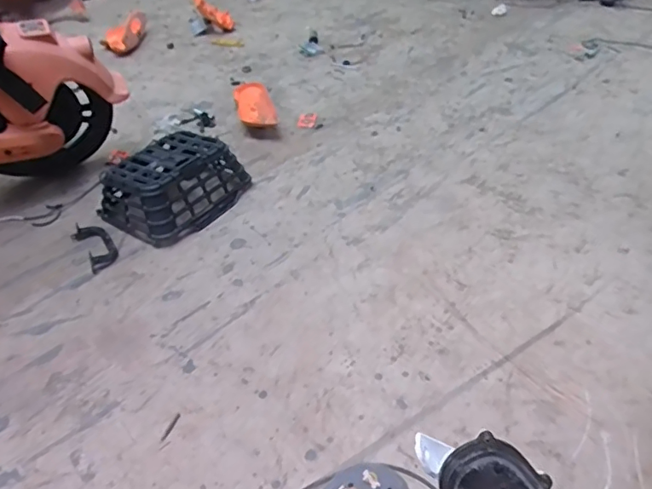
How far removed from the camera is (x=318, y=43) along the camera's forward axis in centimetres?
194.1

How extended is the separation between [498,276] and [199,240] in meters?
0.648

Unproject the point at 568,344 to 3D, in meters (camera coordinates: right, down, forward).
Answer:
(0.433, 0.179, 0.940)

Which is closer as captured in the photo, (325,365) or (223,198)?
(325,365)

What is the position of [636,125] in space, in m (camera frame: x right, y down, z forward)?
(0.860, -0.330, 1.456)

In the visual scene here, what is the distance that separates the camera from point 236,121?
154.9cm

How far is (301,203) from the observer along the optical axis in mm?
1269

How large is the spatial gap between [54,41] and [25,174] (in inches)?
13.68

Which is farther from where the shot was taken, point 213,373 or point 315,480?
point 213,373

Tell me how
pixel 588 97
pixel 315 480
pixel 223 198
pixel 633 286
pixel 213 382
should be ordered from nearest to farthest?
1. pixel 315 480
2. pixel 213 382
3. pixel 633 286
4. pixel 223 198
5. pixel 588 97

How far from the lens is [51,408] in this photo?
86.8cm

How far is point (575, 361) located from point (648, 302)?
0.207 meters

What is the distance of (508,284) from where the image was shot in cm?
104.3

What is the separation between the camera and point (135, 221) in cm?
117.5

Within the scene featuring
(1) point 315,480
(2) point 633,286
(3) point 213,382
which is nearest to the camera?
(1) point 315,480

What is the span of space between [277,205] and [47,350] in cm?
57.3

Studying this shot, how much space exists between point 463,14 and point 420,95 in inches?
28.24

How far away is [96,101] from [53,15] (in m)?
0.934

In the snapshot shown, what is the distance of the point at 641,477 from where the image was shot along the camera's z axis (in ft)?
2.502

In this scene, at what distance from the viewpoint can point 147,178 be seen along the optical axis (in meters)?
1.155

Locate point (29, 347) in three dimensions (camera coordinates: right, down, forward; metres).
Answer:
(-0.547, 0.189, 0.968)

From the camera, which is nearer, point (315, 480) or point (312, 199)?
point (315, 480)

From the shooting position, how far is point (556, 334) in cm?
95.6
